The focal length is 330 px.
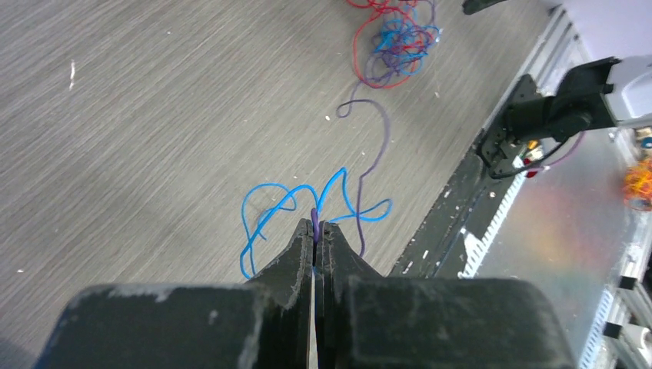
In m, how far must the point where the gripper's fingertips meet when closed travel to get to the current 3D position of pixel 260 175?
0.208

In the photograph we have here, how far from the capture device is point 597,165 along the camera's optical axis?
0.683 metres

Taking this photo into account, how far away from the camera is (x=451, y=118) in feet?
1.595

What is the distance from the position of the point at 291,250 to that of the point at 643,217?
1.016 meters

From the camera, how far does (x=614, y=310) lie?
2.249 ft

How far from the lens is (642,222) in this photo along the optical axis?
2.519 feet

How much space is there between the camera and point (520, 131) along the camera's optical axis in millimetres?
516

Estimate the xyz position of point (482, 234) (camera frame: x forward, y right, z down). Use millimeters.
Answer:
(500, 236, 75)

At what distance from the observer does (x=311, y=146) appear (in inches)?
14.75

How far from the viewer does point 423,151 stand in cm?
45.5

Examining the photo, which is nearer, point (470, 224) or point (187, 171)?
point (187, 171)

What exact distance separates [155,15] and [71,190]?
173mm

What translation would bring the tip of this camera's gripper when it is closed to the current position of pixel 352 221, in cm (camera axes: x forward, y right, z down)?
(24.6, 3.5, 2.5)

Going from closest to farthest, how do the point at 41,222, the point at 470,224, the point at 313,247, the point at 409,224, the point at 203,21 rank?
the point at 313,247 → the point at 41,222 → the point at 203,21 → the point at 409,224 → the point at 470,224

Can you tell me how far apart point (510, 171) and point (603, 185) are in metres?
0.329

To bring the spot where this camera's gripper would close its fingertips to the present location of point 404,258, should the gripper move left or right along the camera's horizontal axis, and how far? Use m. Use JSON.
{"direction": "right", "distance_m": 0.105}

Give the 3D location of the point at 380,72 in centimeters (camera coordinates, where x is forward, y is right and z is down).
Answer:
(42.7, 7.1, -14.5)

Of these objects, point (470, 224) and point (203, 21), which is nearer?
point (203, 21)

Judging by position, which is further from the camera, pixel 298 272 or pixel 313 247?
pixel 313 247

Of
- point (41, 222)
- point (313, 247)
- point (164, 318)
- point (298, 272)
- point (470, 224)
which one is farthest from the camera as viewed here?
point (470, 224)

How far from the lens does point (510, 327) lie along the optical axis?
3.1 centimetres

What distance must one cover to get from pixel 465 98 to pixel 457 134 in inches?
2.44

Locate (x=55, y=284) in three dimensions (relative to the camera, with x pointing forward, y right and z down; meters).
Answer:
(0.261, -0.215, 0.079)

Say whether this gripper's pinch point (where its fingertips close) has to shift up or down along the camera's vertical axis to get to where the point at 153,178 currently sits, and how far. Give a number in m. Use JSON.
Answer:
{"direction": "up", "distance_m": 0.024}

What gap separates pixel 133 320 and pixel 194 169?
304mm

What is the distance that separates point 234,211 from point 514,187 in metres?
0.456

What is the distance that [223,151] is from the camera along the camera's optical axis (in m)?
0.328
